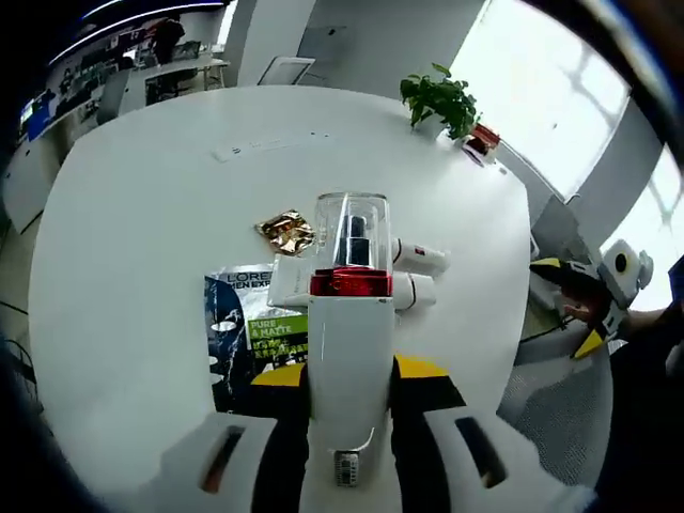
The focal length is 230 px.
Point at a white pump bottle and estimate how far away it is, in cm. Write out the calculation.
Location: (351, 283)
Opposite edges: (309, 339), (392, 340)
Apparent size = √((392 - 309)² + (340 - 339)²) = 83 px
Physical size ≈ 3.4 cm
Distance = focal length × physical size / apparent size = 230 × 3.4 / 83 = 9.4 cm
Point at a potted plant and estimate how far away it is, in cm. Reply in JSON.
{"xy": [438, 100], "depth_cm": 68.5}
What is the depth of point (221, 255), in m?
0.229
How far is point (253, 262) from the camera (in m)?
0.238
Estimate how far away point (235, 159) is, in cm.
34.1
